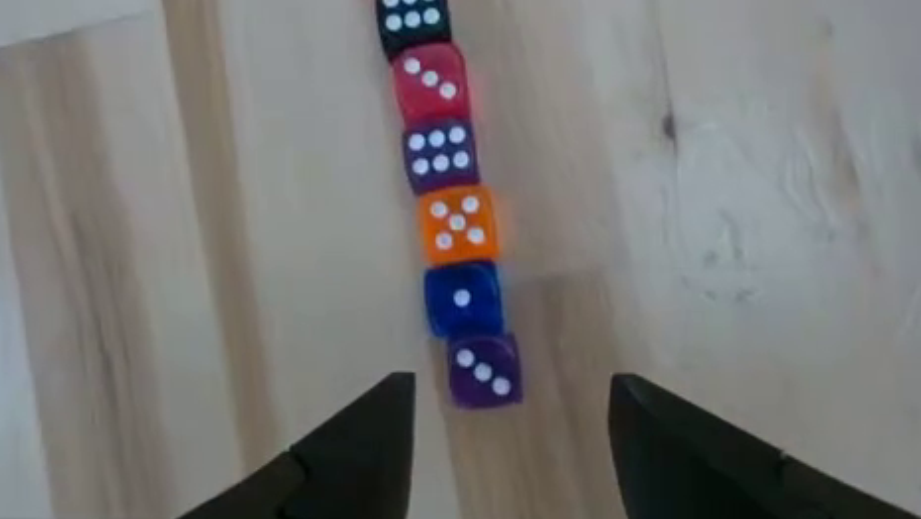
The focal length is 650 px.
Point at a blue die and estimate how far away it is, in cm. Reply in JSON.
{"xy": [462, 286], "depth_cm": 12.0}
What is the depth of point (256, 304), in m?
0.136
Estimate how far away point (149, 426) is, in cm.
13.7
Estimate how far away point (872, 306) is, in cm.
12.5
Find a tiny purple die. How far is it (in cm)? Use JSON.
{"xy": [484, 365], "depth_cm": 11.8}
